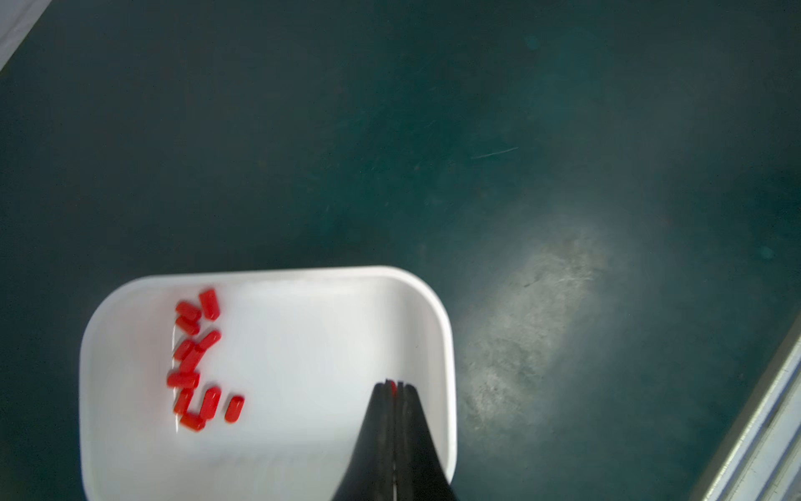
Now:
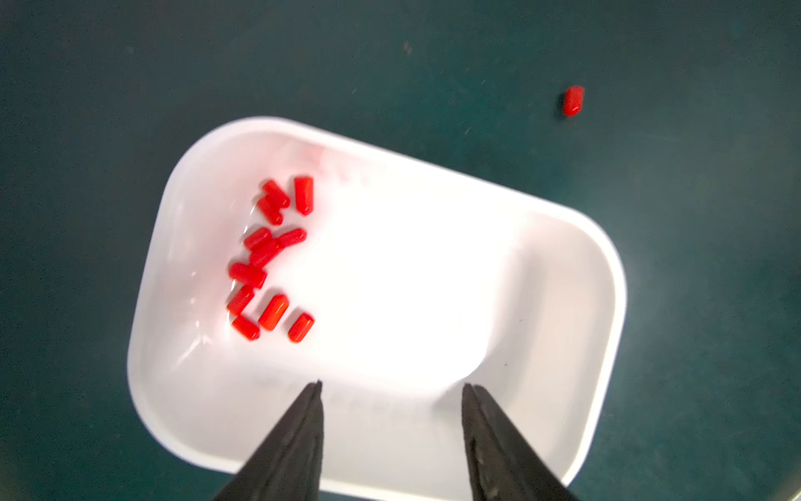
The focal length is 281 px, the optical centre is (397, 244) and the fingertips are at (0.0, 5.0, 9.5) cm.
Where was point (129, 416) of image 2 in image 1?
out of view
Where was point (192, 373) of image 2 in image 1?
[154, 472]
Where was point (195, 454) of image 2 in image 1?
out of view
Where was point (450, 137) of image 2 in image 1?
[315, 218]
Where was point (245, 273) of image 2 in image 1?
[181, 379]
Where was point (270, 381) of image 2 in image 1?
[220, 459]
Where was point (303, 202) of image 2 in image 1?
[211, 310]
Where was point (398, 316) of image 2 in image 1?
[313, 374]
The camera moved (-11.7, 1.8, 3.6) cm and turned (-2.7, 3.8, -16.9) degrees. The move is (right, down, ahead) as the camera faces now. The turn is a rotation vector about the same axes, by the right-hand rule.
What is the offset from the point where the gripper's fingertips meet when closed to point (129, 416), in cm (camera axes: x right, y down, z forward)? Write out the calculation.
Same point in image 1: out of view, so can't triangulate
Depth ≈ 19.3 cm
Right of the camera ≈ -18.5 cm
Down from the camera ≈ 11.1 cm
Offset = (right, down, depth) - fingertips = (-18.5, 11.1, 19.3) - (0.0, 5.0, 9.5) = (-18.5, 6.1, 9.8) cm
Between the fingers? no
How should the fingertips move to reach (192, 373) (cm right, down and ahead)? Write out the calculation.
Same point in image 1: (154, 472)
Lens distortion: small
Corrected for the turn = (154, 472) rotated by (2.7, -3.8, 16.9) degrees = (70, 381)
Disparity in x = 70 - 192 = -122 px
Pixels from centre = 70 - 397 = -327 px
Depth = (focal length × move right - pixels from centre × move ahead) / disparity = (281 × (-11.7) - (-327) × 3.6) / (-122) = (-3287.7 - (-1177.2)) / (-122) = -2110.5 / (-122) = 17.3 cm
Right of the camera ≈ -12.7 cm
Down from the camera ≈ 7.4 cm
Offset = (right, down, depth) - fingertips = (-12.7, 7.4, 17.3) - (0.0, 5.0, 9.5) = (-12.7, 2.4, 7.8) cm
Between the fingers? no
